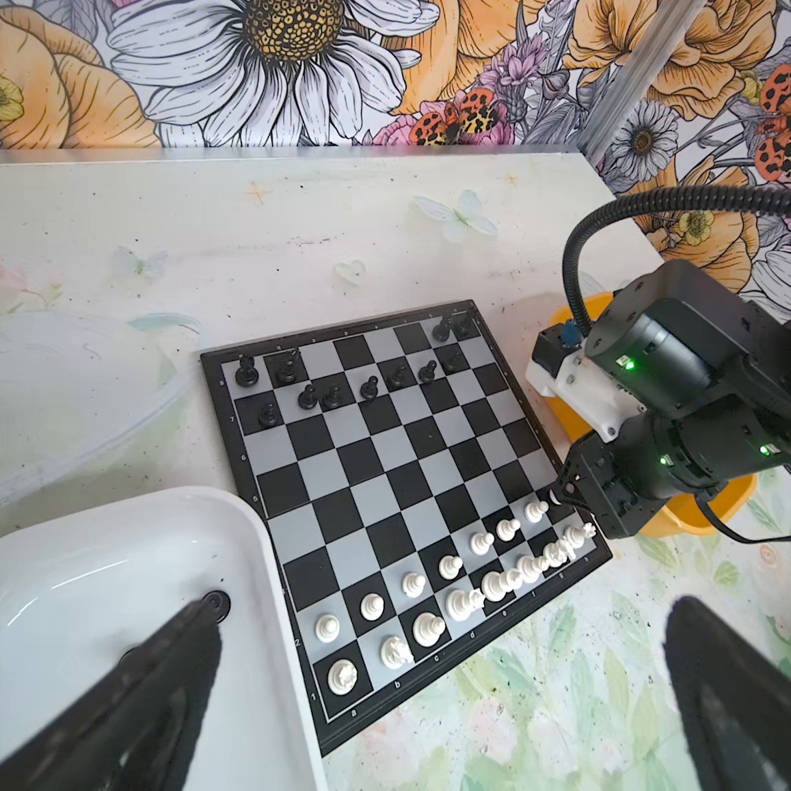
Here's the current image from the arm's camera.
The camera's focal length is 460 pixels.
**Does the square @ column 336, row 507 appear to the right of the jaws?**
No.

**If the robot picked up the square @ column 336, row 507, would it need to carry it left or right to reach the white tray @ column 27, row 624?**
Left.

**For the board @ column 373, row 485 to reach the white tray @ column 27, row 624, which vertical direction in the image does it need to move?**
Down.

